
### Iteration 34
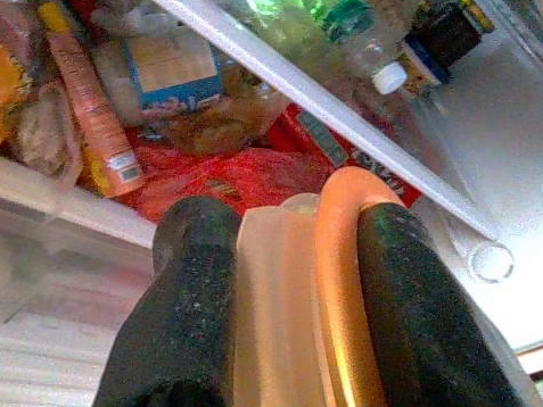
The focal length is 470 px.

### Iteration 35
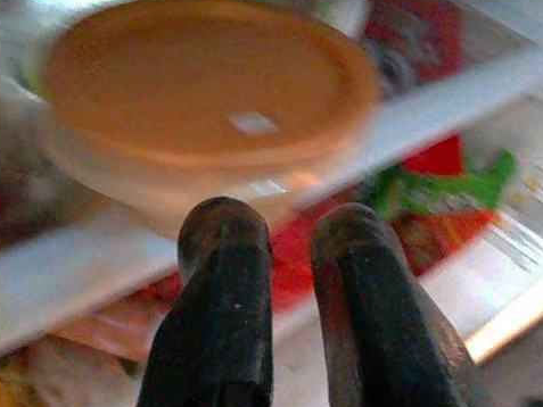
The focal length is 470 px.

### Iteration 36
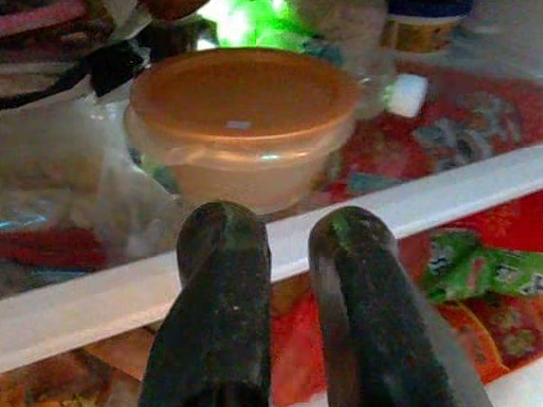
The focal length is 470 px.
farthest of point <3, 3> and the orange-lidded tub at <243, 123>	Point <3, 3>.
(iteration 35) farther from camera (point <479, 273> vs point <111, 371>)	Point <479, 273>.
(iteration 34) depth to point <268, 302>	7.6 centimetres.
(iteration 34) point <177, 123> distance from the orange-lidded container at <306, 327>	37.3 centimetres.
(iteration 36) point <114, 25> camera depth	36.1 centimetres.
